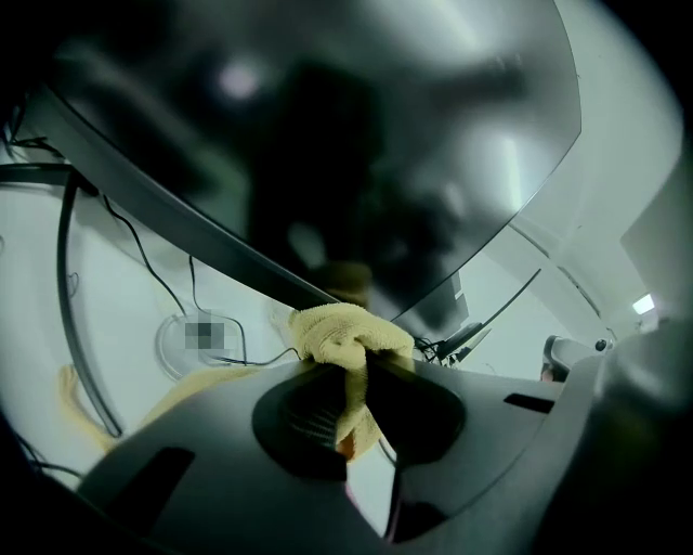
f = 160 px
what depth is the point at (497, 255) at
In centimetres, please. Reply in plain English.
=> It's about 251cm away.
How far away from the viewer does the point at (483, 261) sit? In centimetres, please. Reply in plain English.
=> Its depth is about 263cm.
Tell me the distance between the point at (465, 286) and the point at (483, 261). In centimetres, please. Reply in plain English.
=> Just about 64cm.
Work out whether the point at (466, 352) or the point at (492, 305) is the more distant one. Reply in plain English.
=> The point at (492, 305) is deeper.
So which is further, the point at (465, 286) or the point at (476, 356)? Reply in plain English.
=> The farther one is the point at (465, 286).
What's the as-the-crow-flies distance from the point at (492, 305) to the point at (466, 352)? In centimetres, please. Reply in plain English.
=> About 185cm.
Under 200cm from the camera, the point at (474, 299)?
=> no
